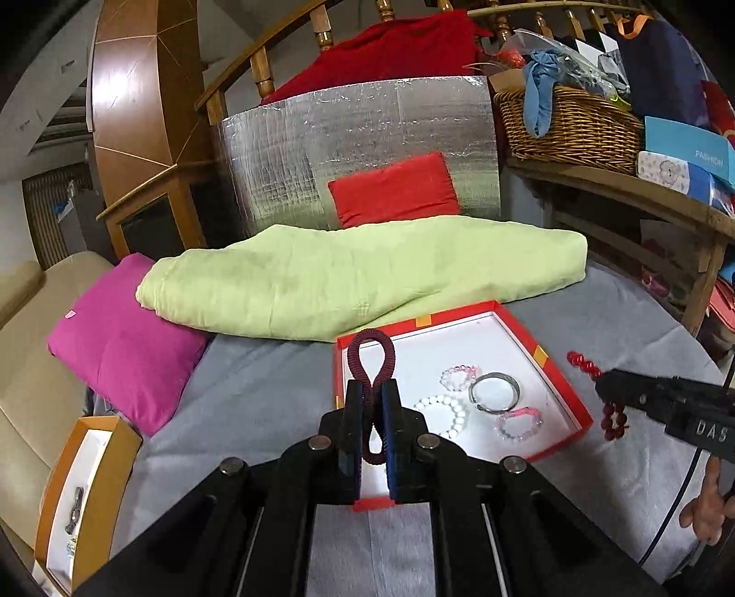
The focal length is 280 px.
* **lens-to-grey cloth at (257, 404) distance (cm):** 37.8
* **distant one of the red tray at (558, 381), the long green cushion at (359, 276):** long green cushion
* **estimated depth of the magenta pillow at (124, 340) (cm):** 37.9
